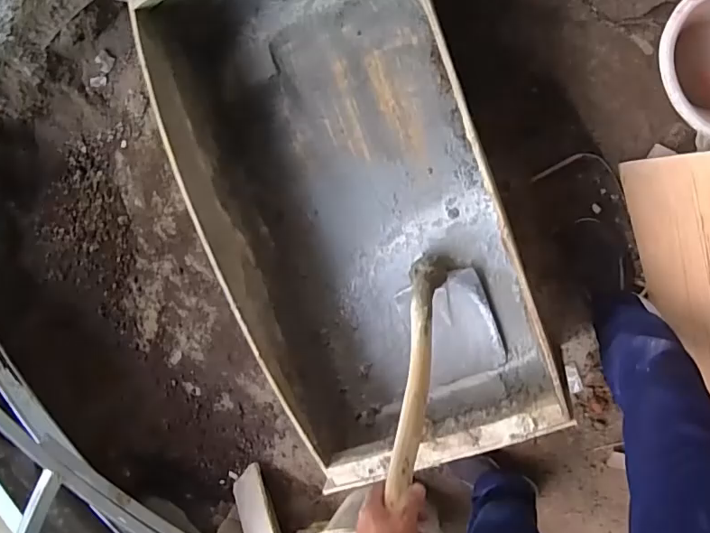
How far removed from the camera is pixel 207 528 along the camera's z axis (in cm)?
147.0

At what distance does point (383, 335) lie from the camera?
111.9 centimetres

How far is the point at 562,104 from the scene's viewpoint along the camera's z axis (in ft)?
3.20

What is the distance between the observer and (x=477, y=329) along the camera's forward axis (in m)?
1.05

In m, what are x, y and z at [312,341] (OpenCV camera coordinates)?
(-0.092, 0.151, 1.157)

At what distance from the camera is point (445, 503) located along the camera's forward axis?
1.26 metres

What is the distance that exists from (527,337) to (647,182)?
1.233 feet

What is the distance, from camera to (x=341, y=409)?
1133mm

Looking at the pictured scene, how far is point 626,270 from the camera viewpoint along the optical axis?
3.202 ft

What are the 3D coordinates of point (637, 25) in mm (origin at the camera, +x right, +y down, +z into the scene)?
(484, -468, 871)

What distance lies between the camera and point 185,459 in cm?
139.8

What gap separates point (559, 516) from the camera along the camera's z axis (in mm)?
1188

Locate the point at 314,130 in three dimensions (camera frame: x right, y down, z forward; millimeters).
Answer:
(-89, -253, 1043)
